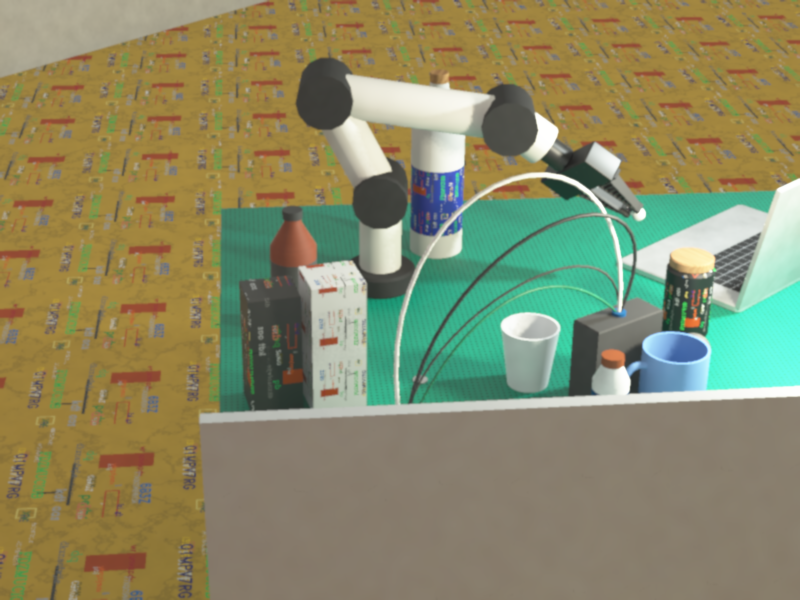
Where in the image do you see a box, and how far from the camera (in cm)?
[333,334], 197.8 cm

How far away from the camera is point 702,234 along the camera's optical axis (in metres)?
2.551

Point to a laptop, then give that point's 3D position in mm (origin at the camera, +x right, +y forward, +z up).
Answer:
(737, 250), at (570, 2493, 84)

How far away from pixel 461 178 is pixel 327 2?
386.8 cm

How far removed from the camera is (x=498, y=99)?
7.311 feet

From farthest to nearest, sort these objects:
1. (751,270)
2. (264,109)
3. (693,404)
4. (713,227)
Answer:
(264,109), (713,227), (751,270), (693,404)

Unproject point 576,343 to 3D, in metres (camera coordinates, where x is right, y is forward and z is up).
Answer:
(0.242, 2.028, -0.060)

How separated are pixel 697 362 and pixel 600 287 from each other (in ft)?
1.457

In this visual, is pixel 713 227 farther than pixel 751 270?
Yes

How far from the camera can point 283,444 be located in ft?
5.317

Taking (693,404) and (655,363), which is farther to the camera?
(655,363)

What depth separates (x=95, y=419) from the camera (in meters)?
3.165

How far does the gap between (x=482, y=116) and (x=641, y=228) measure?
1.652ft

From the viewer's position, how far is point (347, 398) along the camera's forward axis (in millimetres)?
2029

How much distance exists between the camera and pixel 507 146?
7.318 ft

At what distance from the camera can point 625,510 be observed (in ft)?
5.608

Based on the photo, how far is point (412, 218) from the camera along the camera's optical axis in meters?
2.477

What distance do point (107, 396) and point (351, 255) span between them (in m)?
0.991

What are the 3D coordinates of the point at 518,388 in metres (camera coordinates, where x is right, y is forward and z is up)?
(0.167, 2.085, -0.125)
